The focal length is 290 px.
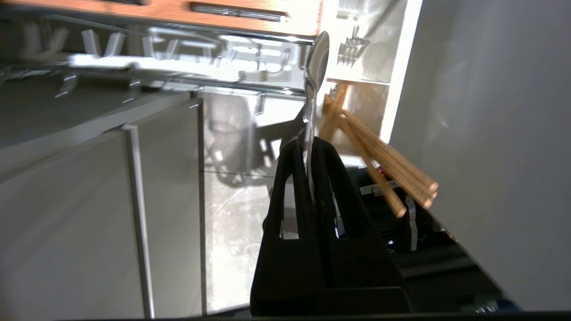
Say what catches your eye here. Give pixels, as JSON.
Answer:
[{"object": "silver spoon", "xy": [317, 58]}, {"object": "caddy", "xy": [392, 80]}, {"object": "wooden chopsticks", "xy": [379, 160]}, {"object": "fork", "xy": [352, 44]}]

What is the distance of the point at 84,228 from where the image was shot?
34.0cm

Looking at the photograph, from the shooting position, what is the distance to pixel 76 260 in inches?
12.98

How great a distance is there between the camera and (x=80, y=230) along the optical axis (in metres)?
0.334

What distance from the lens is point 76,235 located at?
1.075 ft
